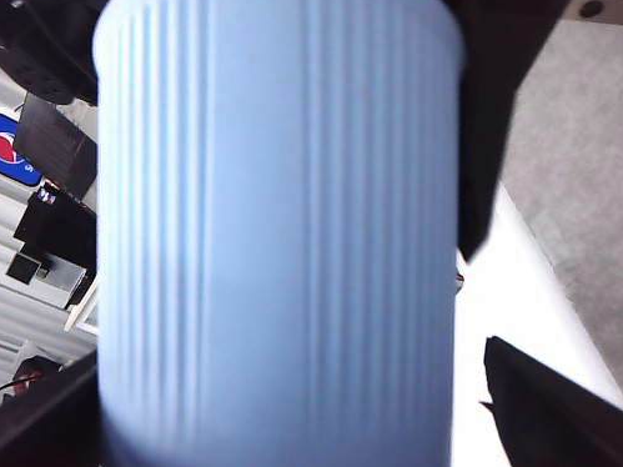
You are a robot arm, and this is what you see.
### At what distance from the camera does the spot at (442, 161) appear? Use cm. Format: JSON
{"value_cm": 9.4}

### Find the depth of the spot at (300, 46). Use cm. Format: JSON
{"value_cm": 8.0}

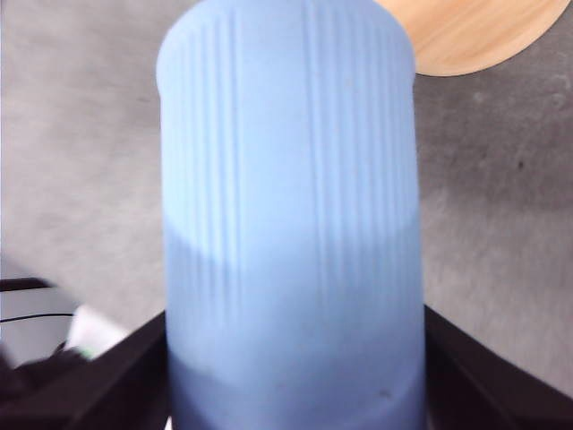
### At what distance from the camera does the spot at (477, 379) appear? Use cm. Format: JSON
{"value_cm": 7.9}

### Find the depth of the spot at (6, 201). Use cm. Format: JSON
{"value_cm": 56.5}

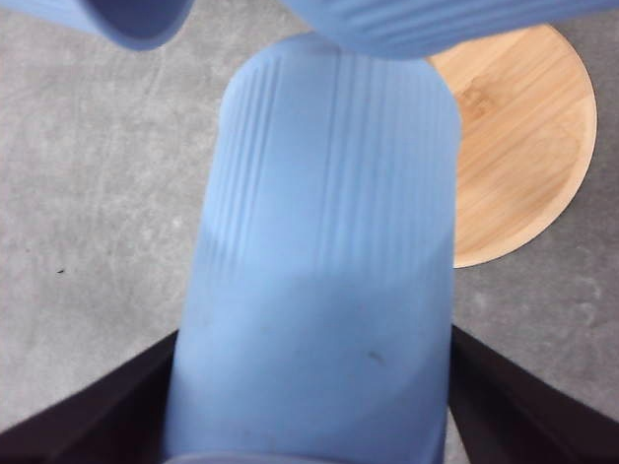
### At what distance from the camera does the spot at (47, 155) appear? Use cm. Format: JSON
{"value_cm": 41.7}

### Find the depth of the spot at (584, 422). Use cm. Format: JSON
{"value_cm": 7.6}

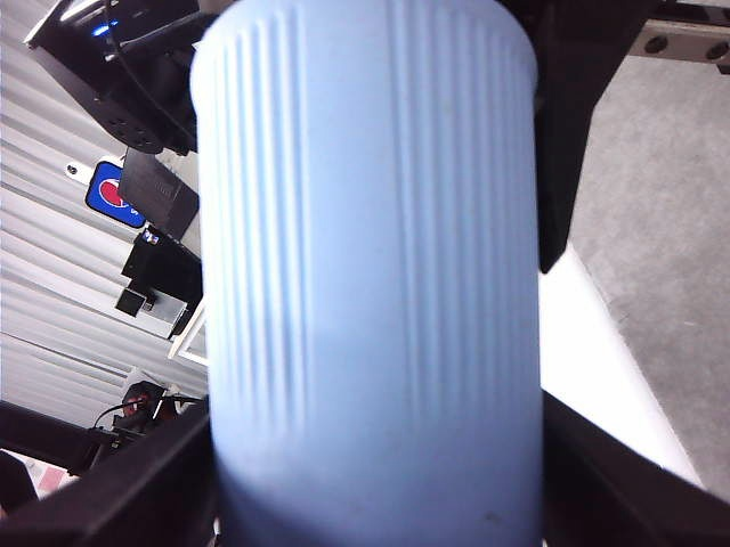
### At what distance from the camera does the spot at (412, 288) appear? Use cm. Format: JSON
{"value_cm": 7.5}

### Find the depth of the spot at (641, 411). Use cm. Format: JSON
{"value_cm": 32.7}

